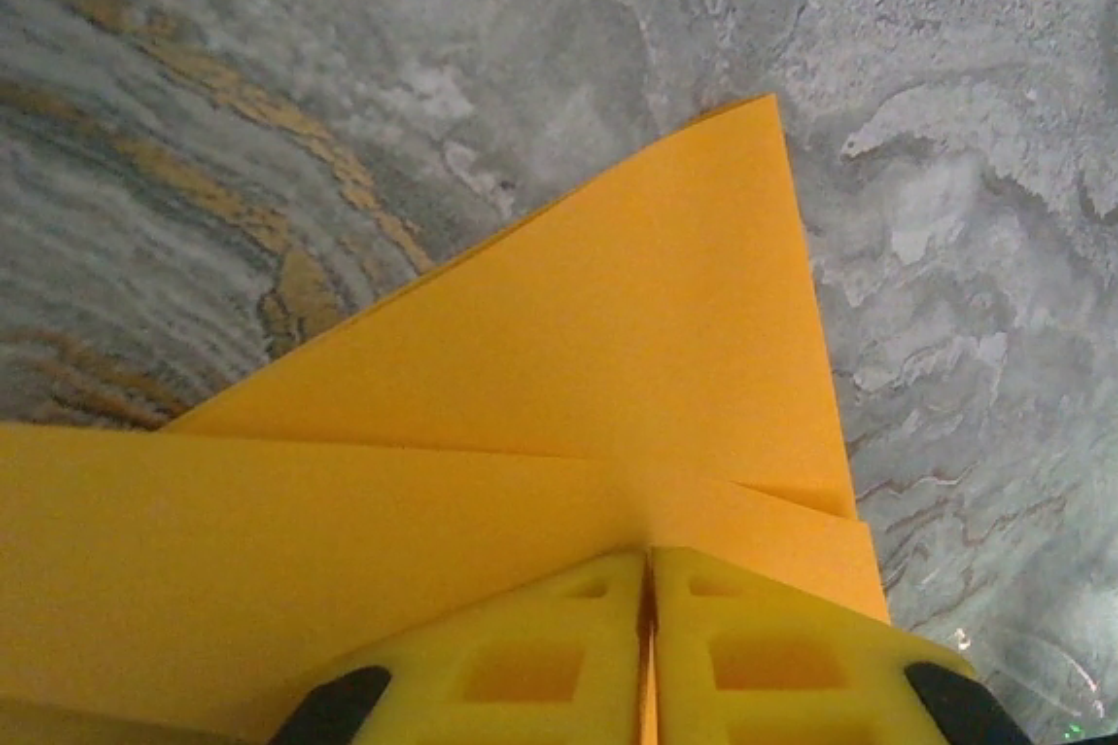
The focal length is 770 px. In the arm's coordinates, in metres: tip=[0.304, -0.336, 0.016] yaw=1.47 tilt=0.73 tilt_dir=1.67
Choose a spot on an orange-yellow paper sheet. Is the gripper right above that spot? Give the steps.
Orange-yellow paper sheet: at (187, 574)
Going straight down, the gripper lands at: (637, 585)
Error right in the picture: about -0.045 m
Error up in the picture: about 0.025 m
Picture right, in the arm's axes = (cos(yaw), sin(yaw)) = (cos(1.47), sin(1.47)) = (0.101, 0.995)
Picture up, in the arm's axes = (-sin(yaw), cos(yaw)) = (-0.995, 0.101)
Move = error right * picture right + error up * picture up = -0.045 * (0.101, 0.995) + 0.025 * (-0.995, 0.101) = (-0.029, -0.042) m
Target = tip + move = (0.304, -0.336) + (-0.029, -0.042) = (0.275, -0.378) m
Length of the move = sqrt((-0.029)^2 + (-0.042)^2) = 0.051 m
Lined up (within 0.02 m)? 0.051 >= 0.02, so no
